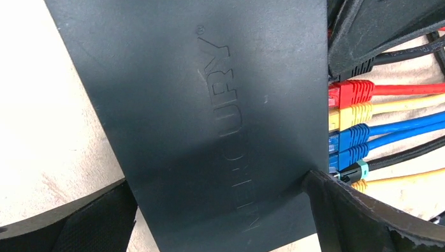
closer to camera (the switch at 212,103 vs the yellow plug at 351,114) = The switch.
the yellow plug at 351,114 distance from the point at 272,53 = 63 millimetres.
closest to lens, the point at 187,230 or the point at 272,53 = The point at 272,53.
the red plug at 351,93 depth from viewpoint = 137 millimetres.
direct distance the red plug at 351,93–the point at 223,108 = 70 millimetres.
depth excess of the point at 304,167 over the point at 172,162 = 20 millimetres.
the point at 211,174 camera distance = 128 millimetres.
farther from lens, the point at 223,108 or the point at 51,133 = The point at 51,133.
